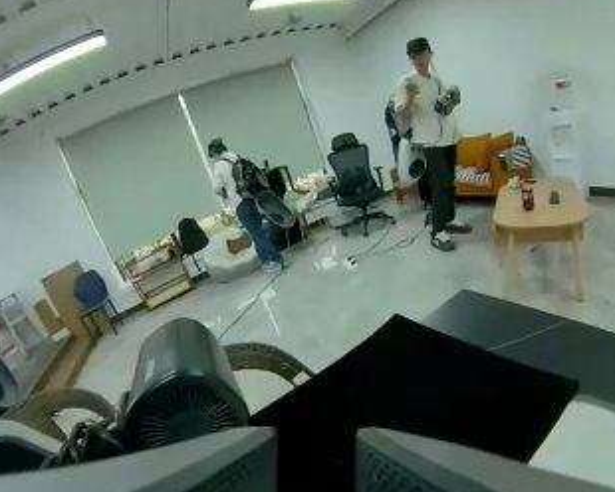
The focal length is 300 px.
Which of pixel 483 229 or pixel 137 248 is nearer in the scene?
pixel 483 229

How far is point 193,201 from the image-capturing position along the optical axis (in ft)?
13.721

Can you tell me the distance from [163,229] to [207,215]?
2.161 feet

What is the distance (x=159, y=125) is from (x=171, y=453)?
4588 mm

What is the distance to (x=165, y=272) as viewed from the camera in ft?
12.575

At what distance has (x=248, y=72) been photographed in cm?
416.4

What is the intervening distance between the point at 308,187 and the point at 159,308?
2.673 m

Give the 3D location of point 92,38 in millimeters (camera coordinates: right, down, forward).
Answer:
(-1690, -1697, 1859)

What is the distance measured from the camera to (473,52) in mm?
2891

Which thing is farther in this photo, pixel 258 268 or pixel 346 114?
pixel 346 114

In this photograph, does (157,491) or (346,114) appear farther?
(346,114)

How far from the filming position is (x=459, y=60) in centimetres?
307.9

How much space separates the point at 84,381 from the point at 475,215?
14.020 ft

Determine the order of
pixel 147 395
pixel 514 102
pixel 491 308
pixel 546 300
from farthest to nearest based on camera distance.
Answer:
pixel 514 102
pixel 546 300
pixel 491 308
pixel 147 395

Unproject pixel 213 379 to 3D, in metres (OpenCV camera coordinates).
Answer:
(-0.053, 0.074, 0.152)

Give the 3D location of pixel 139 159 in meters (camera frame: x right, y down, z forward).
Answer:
(-2.281, -1.222, 3.766)

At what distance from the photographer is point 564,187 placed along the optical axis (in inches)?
59.63

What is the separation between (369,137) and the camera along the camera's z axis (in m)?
4.860

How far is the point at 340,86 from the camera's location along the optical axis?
15.100 ft

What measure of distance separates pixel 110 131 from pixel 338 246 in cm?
338.5

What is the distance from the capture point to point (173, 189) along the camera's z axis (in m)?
4.029

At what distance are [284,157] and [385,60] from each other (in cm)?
208.9

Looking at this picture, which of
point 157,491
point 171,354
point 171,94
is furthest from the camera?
point 171,94
